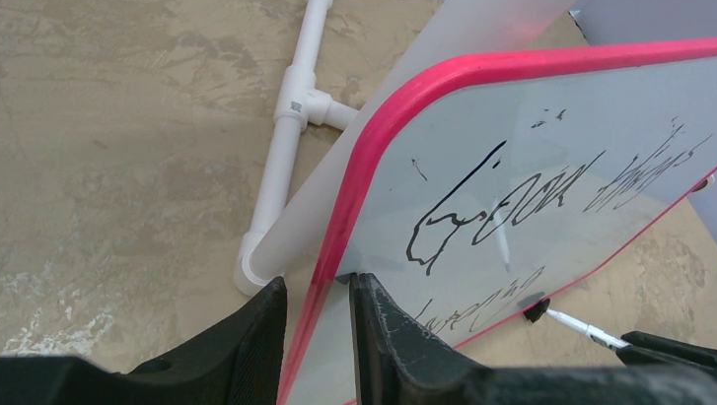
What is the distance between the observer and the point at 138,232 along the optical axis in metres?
0.331

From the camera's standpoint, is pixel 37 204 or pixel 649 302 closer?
pixel 37 204

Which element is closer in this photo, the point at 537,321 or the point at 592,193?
the point at 592,193

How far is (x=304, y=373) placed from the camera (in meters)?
0.205

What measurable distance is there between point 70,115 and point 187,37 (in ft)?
0.468

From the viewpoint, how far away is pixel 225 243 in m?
0.356

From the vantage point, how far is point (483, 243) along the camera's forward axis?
0.197m

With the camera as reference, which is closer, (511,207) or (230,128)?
(511,207)

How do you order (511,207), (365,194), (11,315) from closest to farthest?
1. (365,194)
2. (511,207)
3. (11,315)

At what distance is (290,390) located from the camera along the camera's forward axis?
0.708 ft

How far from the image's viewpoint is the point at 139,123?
0.369m

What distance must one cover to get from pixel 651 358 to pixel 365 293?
0.269m

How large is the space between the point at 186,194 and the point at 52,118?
4.84 inches

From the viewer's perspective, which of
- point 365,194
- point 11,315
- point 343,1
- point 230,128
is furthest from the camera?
point 343,1

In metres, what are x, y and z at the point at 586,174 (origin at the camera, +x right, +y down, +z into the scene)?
(0.104, -0.013, 0.196)

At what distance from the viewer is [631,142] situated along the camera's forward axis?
0.196 m

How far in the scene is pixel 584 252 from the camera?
1.142ft

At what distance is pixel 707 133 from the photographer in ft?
0.837

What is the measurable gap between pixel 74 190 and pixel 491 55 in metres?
0.338

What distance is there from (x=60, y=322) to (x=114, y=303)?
0.035 m

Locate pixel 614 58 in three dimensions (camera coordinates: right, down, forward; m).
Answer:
(0.075, -0.042, 0.125)

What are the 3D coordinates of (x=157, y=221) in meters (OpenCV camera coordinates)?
(-0.165, 0.015, 0.340)

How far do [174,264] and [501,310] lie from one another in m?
0.271
